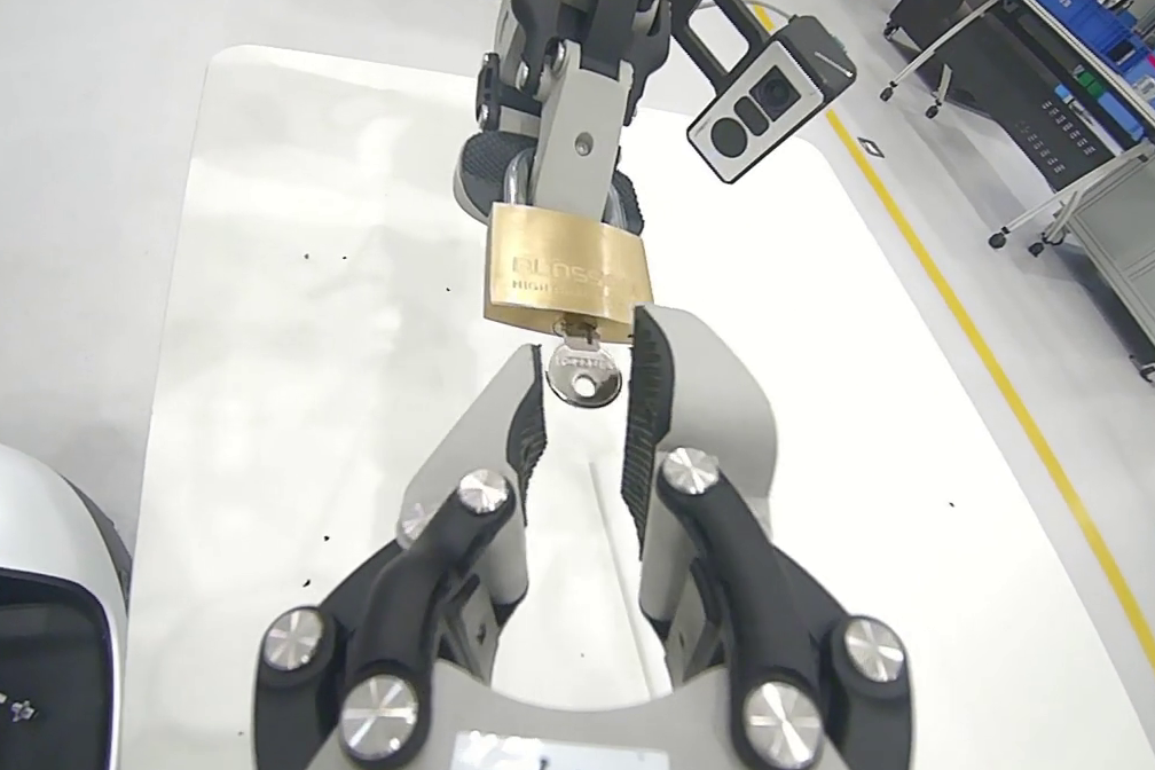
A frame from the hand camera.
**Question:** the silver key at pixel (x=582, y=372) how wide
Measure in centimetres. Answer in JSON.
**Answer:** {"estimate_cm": 1.8}

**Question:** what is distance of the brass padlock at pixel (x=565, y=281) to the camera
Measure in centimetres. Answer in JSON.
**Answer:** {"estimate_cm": 14.6}

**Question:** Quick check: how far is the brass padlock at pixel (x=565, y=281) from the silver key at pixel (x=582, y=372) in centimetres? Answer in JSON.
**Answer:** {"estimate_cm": 2.5}

